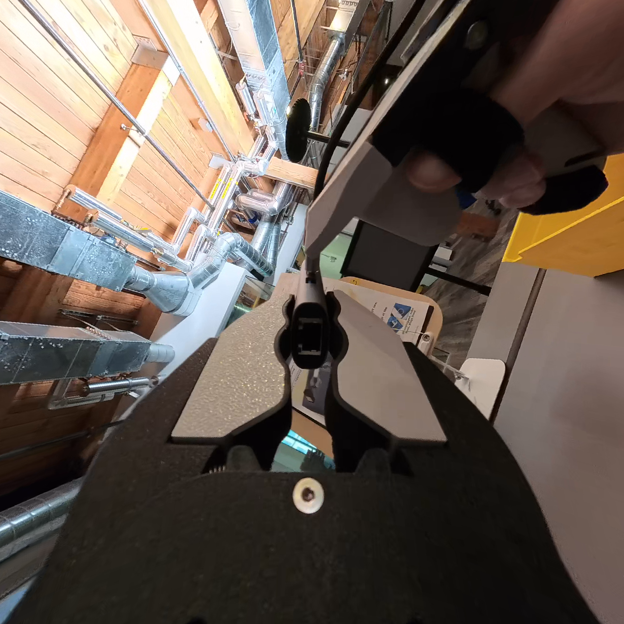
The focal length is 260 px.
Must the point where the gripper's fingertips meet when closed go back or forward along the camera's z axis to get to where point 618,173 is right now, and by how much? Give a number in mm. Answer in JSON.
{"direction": "forward", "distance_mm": 199}

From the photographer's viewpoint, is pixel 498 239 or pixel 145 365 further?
pixel 145 365

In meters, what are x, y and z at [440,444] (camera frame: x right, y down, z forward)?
(0.031, 0.032, 0.063)

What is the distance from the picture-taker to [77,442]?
116.51 inches

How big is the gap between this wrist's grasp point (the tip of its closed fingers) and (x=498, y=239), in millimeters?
3163

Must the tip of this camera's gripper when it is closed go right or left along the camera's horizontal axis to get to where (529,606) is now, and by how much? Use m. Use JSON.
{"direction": "right", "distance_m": 0.032}

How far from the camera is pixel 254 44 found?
87.49 inches

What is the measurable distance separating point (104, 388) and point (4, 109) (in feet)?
6.483

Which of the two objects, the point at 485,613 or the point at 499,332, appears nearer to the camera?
the point at 485,613

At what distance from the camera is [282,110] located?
291.5 centimetres

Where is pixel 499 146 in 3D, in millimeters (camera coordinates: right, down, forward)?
(67, -59, 94)

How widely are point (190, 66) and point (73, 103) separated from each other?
3.026ft

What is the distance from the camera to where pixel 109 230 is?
6.023ft

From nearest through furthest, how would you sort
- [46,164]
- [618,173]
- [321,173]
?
[321,173]
[618,173]
[46,164]

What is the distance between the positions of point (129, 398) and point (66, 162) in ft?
7.724

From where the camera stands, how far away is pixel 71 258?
1.694 meters

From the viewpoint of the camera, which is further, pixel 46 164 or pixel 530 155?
pixel 46 164

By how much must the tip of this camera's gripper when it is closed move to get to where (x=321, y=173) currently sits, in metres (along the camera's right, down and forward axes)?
(0.007, -0.083, 0.029)

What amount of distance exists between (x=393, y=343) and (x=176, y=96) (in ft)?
11.578

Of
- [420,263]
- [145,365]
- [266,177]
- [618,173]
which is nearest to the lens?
[618,173]

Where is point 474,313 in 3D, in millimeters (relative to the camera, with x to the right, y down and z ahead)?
(1548, 14, 2502)

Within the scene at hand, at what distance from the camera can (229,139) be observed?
2.869 meters

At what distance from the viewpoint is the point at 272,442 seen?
0.074 meters

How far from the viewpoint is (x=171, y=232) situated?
125.18 inches

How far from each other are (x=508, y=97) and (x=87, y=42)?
304.4 centimetres

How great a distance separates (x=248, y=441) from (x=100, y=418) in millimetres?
3973

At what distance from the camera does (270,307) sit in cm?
11.2
